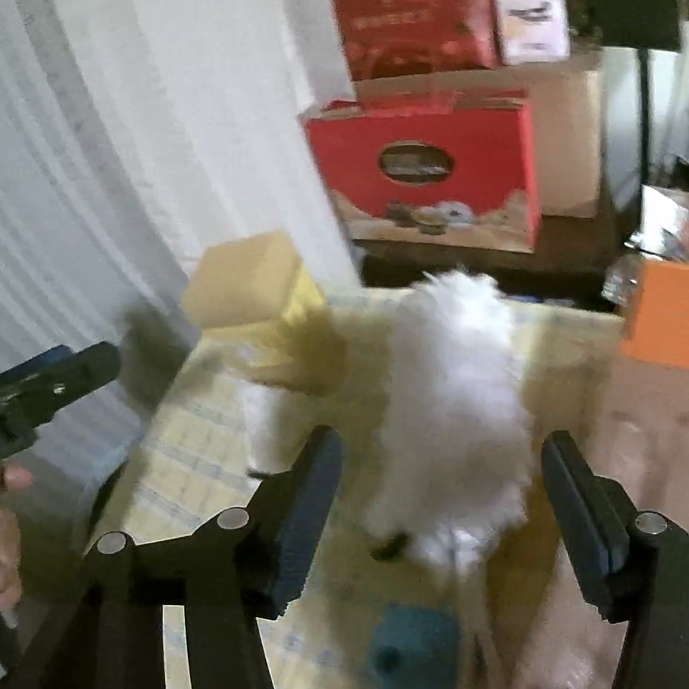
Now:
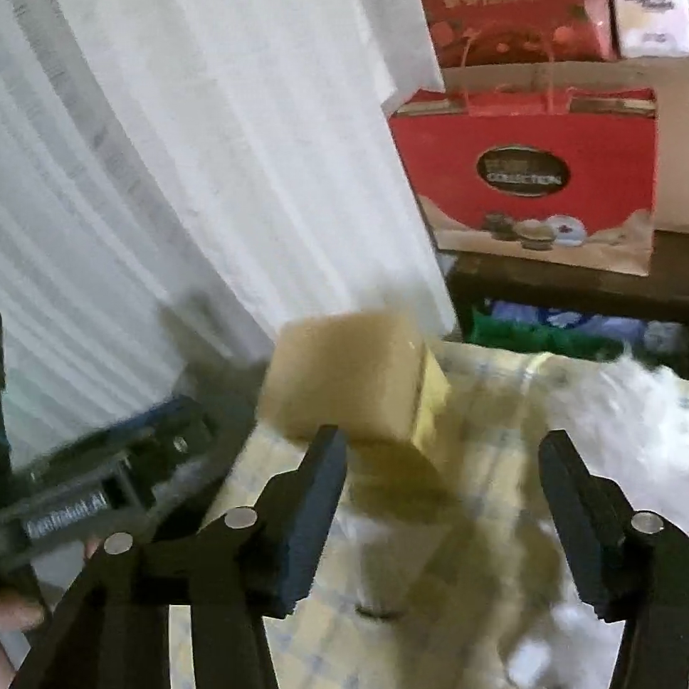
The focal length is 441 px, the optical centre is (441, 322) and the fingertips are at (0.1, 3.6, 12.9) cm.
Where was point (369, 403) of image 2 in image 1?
[253, 286]
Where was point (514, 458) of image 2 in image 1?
[382, 361]
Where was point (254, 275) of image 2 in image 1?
[190, 239]
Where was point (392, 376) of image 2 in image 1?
[266, 266]
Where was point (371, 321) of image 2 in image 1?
[259, 238]
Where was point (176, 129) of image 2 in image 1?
[139, 121]
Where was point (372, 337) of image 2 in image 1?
[261, 248]
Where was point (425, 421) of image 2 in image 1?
[296, 307]
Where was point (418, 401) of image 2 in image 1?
[290, 291]
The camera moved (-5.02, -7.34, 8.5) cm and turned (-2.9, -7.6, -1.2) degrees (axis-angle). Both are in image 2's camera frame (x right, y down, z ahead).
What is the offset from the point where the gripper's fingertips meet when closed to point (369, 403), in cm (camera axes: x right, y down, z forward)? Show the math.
Match in image 1: (253, 286)
Lens distortion: small
Corrected for the turn = (253, 286) rotated by (2.9, 7.6, 1.2) degrees = (319, 262)
Parallax in y = 262 - 403 = -141 px
Pixels from centre = 262 - 322 = -60 px
Depth = (focal length * move down - pixels from centre * move ahead) / parallax = (441 * (-7.34) - (-60) * 8.5) / (-141) = (-3236.94 - (-510)) / (-141) = -2726.94 / (-141) = 19.3 cm
Right of the camera = (x - centre x) * depth / focal length = (369 - 441) * 19.3 / 441 = -3.2 cm
Down from the camera = (y - centre y) * depth / focal length = (403 - 322) * 19.3 / 441 = 3.5 cm
Offset = (right, down, depth) - fingertips = (-3.2, 3.5, 19.3) - (0.1, 3.6, 12.9) = (-3.3, -0.1, 6.4) cm
Is that point where the fingertips would close? no
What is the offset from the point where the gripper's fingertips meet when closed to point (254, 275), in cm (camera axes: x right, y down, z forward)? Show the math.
Match in image 1: (190, 239)
Lens distortion: too large to triangulate
Depth: about 33.2 cm
Right of the camera: about -15.1 cm
Down from the camera: about -3.9 cm
Offset = (right, down, depth) - fingertips = (-15.1, -3.9, 33.2) - (0.1, 3.6, 12.9) = (-15.2, -7.5, 20.3) cm
Is that point where the fingertips would close? no
